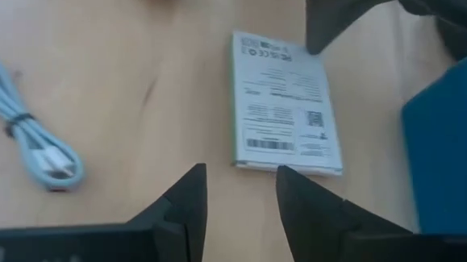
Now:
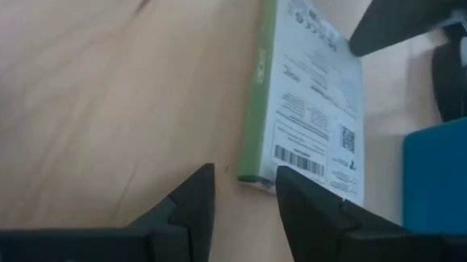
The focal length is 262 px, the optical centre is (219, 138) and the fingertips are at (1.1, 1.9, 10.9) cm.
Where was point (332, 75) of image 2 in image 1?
[290, 78]
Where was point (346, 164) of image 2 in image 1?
[315, 136]
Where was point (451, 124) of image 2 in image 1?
[438, 85]
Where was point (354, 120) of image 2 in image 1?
[320, 103]
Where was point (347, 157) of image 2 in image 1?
[315, 131]
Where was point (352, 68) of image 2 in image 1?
[311, 65]
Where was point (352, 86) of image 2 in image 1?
[313, 79]
